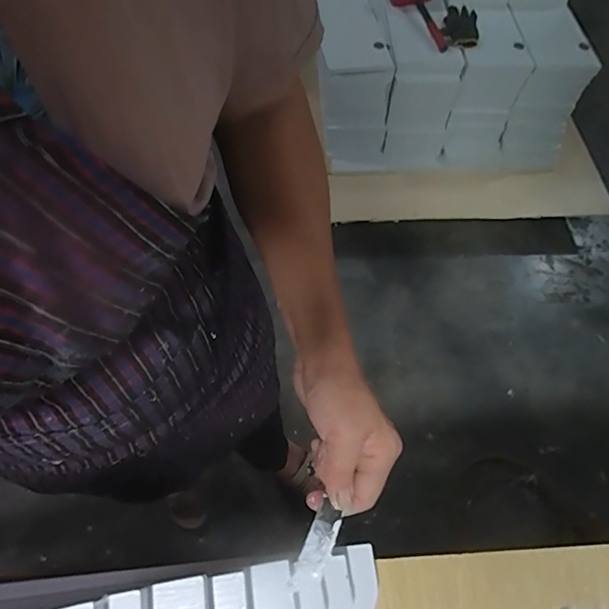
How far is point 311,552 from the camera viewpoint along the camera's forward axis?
0.999ft

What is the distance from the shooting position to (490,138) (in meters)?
1.532

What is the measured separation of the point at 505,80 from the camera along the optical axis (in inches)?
57.18

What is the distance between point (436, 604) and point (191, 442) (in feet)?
1.230

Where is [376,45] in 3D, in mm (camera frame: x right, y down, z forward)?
(223, -804, 1450)

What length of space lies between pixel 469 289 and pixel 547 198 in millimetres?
396

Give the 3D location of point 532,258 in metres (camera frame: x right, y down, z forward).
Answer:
(0.757, -0.151, 1.556)

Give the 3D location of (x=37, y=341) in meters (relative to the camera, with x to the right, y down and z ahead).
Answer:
(-0.120, 0.017, 0.205)

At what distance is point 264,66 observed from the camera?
29.9 cm

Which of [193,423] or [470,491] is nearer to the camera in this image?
[193,423]

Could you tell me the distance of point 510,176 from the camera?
5.098 ft

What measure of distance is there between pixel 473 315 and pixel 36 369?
1422 mm

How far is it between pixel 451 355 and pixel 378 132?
75.5 cm

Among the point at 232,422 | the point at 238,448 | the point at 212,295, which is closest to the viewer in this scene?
the point at 212,295

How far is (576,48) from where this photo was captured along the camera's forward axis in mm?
1364

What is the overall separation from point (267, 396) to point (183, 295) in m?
0.429

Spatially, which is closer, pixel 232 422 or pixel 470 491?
pixel 232 422

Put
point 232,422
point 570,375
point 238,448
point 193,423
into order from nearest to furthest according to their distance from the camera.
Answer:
point 193,423 → point 232,422 → point 238,448 → point 570,375

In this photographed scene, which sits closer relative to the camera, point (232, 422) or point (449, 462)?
point (232, 422)

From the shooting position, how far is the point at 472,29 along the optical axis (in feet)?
4.720

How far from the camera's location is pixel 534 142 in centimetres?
148.7

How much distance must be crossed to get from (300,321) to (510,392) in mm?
1192

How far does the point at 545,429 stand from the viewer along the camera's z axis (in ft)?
4.149
